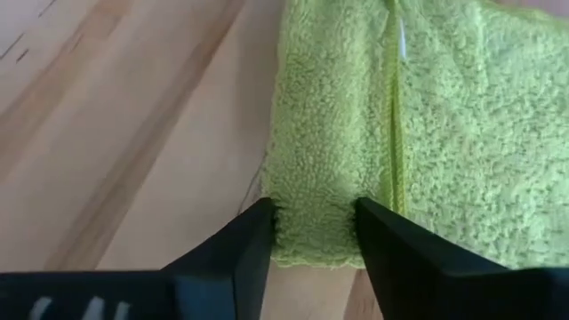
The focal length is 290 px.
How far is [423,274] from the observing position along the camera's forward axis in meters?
0.06

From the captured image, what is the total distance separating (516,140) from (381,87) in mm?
66

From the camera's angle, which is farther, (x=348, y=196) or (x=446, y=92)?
(x=446, y=92)

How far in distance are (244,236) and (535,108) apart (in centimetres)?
14.4

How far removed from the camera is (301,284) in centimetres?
10.2

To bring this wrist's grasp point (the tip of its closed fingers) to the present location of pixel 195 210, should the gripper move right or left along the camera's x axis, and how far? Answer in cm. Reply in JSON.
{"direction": "left", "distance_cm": 4.4}

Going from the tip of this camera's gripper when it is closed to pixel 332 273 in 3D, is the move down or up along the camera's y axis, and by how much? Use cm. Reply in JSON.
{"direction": "down", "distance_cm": 2.2}

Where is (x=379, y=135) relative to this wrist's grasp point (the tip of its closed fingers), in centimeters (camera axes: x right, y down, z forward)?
(2.5, -2.9, 0.3)

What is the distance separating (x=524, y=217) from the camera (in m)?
0.12

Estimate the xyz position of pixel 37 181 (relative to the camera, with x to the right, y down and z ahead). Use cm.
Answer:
(-8.8, 0.7, 10.1)

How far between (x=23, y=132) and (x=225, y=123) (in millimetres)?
73

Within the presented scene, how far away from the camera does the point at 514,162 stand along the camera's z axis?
123 mm

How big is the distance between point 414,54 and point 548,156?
74 millimetres

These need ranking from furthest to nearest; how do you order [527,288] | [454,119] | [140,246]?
1. [454,119]
2. [140,246]
3. [527,288]

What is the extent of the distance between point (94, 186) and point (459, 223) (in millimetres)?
137

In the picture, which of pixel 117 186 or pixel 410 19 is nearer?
pixel 117 186

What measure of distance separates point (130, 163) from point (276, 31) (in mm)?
84

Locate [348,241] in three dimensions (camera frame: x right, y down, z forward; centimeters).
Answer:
(2.1, 2.8, 9.9)

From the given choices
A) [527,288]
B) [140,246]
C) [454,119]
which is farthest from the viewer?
[454,119]

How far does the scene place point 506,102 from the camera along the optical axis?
0.13 metres

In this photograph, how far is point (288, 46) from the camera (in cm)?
11.5

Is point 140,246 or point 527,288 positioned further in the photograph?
point 140,246

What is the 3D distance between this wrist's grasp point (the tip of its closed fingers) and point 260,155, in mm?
30

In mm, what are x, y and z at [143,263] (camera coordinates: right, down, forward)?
(-49, 35, 99)

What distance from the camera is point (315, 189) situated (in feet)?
0.33

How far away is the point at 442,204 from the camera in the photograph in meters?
0.11

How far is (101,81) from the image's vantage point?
0.11 metres
